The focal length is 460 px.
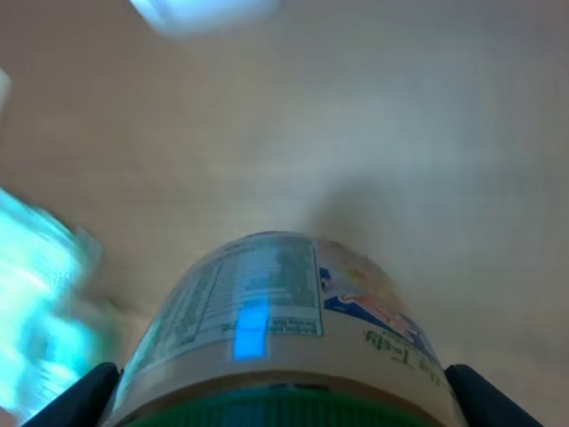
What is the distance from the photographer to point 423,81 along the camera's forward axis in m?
0.285

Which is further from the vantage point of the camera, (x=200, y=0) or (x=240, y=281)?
(x=200, y=0)

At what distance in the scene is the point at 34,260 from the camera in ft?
0.977

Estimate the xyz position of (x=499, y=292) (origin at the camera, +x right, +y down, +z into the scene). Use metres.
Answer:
(0.133, 0.049, 0.277)

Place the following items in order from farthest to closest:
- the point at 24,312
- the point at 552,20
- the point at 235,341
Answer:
the point at 24,312, the point at 552,20, the point at 235,341

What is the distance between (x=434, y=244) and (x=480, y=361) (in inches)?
3.08

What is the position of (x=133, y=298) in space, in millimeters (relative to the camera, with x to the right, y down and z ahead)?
(-103, 58, 314)

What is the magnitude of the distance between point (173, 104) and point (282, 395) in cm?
27.8

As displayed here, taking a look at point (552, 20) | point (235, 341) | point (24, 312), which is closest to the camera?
point (235, 341)

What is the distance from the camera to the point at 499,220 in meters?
0.278

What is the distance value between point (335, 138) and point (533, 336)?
0.568 feet

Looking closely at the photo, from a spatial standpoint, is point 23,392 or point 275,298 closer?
point 275,298

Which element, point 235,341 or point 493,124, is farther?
point 493,124

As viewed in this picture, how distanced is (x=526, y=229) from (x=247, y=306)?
25.0 centimetres

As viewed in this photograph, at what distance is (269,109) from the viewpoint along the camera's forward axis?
0.985ft

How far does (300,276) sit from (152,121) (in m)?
0.254

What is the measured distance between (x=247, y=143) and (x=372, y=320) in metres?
0.236

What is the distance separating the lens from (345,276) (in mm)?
90

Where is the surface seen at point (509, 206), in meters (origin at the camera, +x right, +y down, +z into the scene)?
(0.138, -0.004, 0.277)

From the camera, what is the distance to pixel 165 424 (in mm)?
60

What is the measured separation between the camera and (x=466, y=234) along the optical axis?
0.921 ft

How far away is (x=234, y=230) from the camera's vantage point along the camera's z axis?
0.303 metres

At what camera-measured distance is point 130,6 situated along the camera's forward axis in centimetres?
31.5
